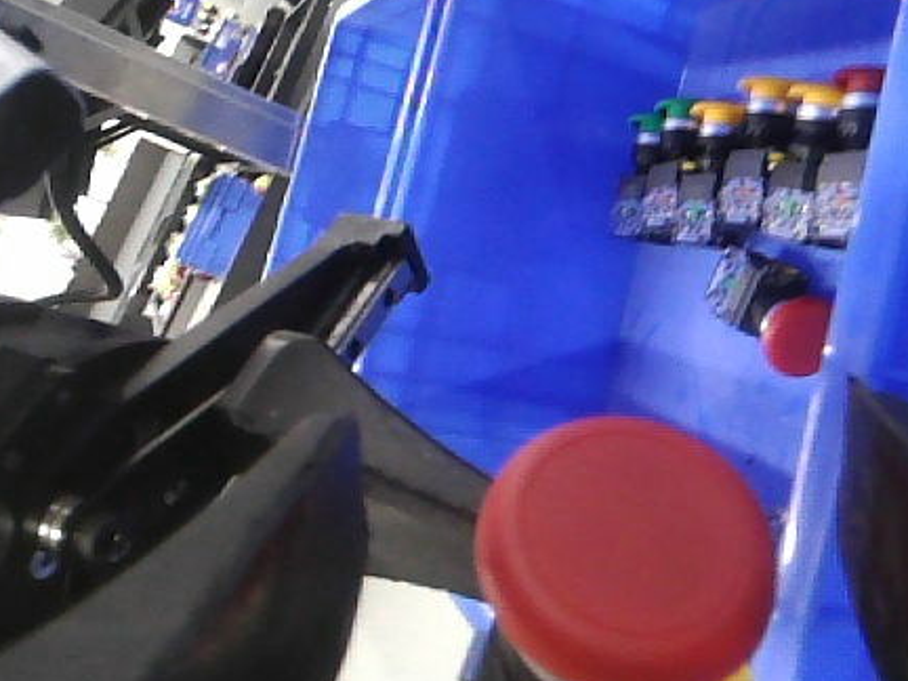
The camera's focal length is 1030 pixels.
Point the gripper at the red cap at pixel (x=621, y=541): going by the camera picture, up or down?
[a] up
[b] down

[b]

Is the red cap at pixel (x=621, y=541) left or right of the gripper, and by how much in millimetres?

Right 2 millimetres

